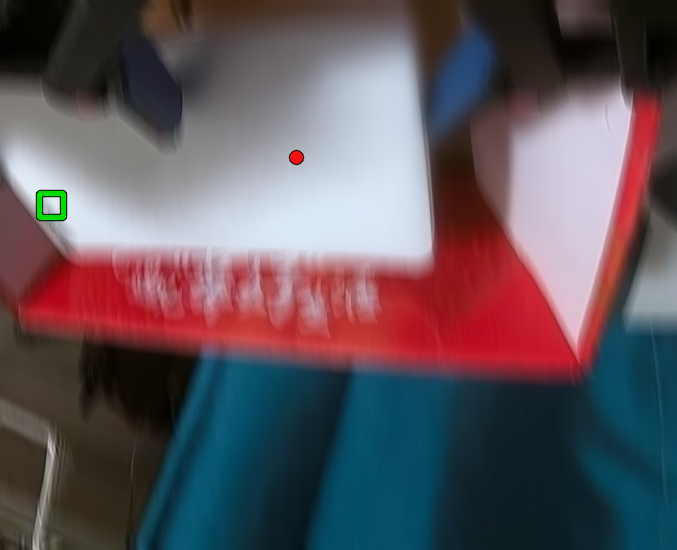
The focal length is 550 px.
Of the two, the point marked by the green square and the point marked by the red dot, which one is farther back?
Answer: I think the point marked by the green square.
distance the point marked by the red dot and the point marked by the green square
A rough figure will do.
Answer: Looks like 118 mm.
